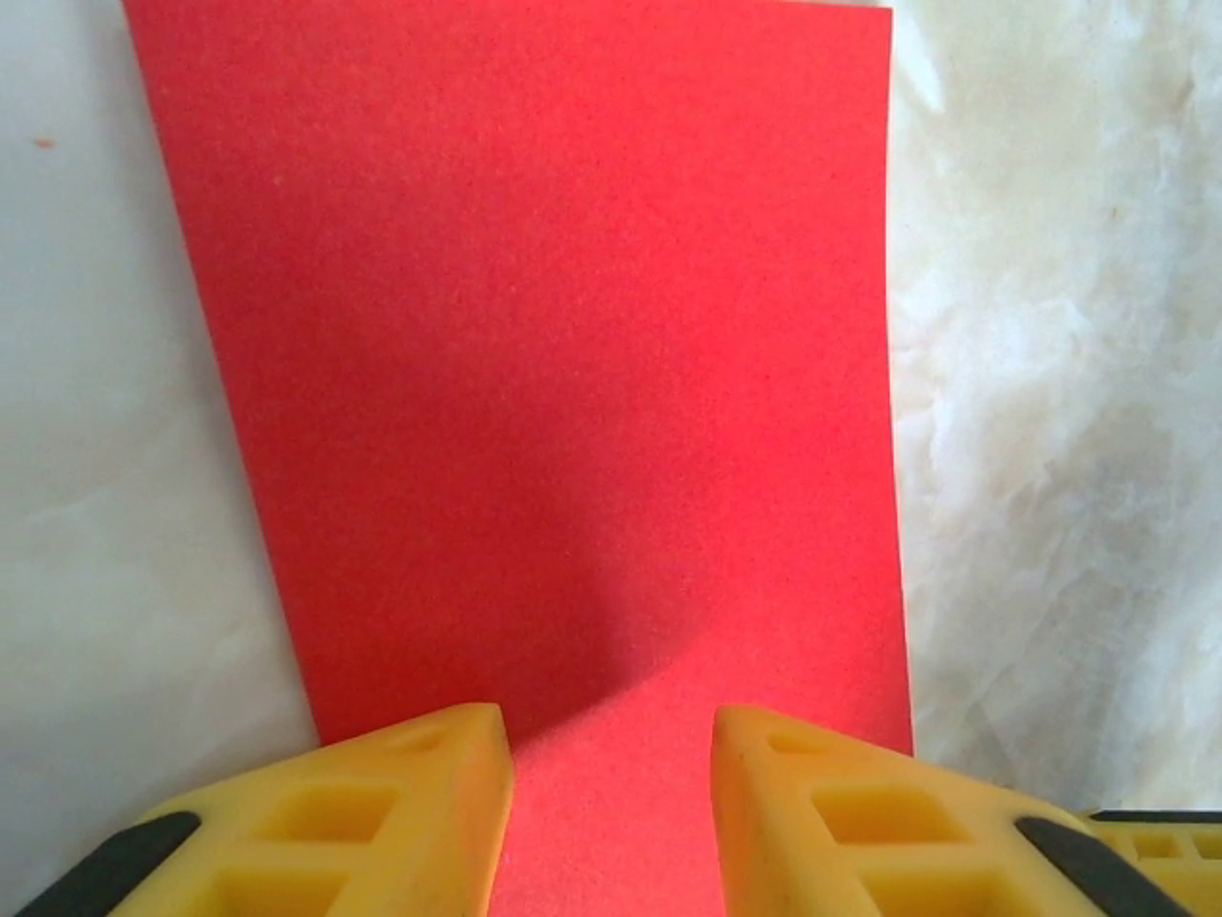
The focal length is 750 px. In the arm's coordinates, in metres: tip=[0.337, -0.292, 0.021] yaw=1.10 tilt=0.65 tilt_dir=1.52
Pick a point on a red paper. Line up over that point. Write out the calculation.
Red paper: pixel (541, 262)
Spot straight below the gripper: (578, 717)
Error right in the picture ≈ -0.004 m
Error up in the picture ≈ 0.057 m
Picture right, in the arm's axes = (cos(yaw), sin(yaw)) = (cos(1.10), sin(1.10)) = (0.454, 0.891)
Picture up, in the arm's axes = (-sin(yaw), cos(yaw)) = (-0.891, 0.454)
Move = error right × picture right + error up × picture up = -0.004 × (0.454, 0.891) + 0.057 × (-0.891, 0.454) = (-0.053, 0.022) m
Goal = tip + move = (0.337, -0.292) + (-0.053, 0.022) = (0.284, -0.270) m
Distance to move = √((-0.053)² + 0.022²) = 0.057 m
Lined up before moving (within 0.02 m)? 0.057 ≥ 0.02, so no
